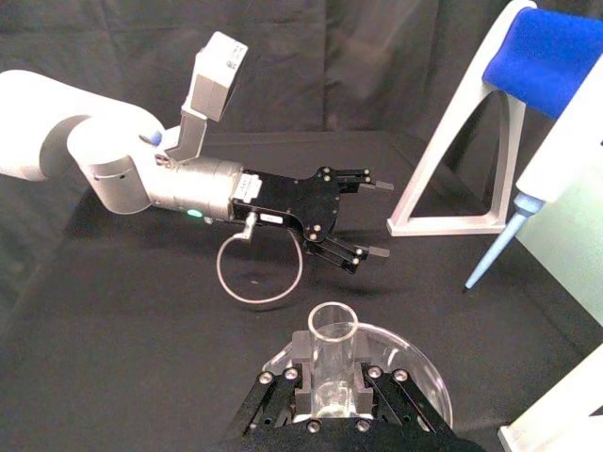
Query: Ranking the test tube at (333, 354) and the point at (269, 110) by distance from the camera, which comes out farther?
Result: the point at (269, 110)
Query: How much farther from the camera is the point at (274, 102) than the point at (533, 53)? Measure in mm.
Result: about 402 millimeters
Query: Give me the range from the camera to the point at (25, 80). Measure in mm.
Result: about 351 millimeters
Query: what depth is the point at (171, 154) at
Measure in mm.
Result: about 310 millimeters
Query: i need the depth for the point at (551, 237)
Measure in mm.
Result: about 792 millimeters
